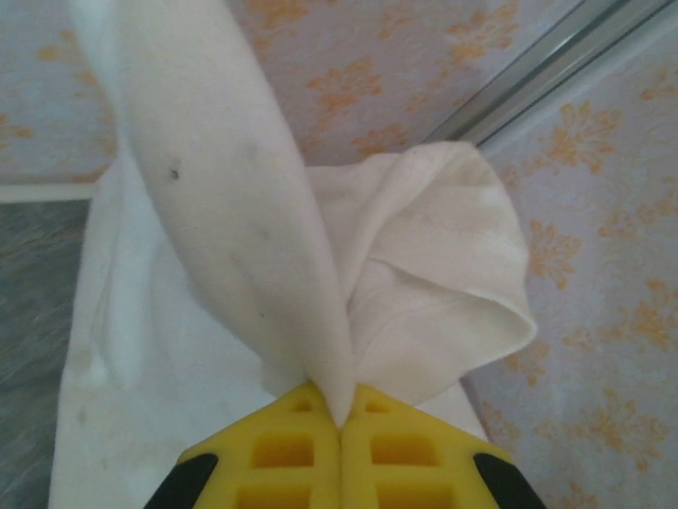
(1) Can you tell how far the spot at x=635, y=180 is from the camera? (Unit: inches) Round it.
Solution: Approximately 11 in
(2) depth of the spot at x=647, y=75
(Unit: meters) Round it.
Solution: Approximately 0.27 m
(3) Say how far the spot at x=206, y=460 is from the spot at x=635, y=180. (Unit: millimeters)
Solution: Approximately 324 mm
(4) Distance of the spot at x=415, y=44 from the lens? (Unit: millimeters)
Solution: Approximately 259 mm
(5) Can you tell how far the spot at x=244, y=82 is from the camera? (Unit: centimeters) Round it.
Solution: Approximately 10 cm
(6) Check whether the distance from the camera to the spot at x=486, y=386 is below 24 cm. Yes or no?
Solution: No
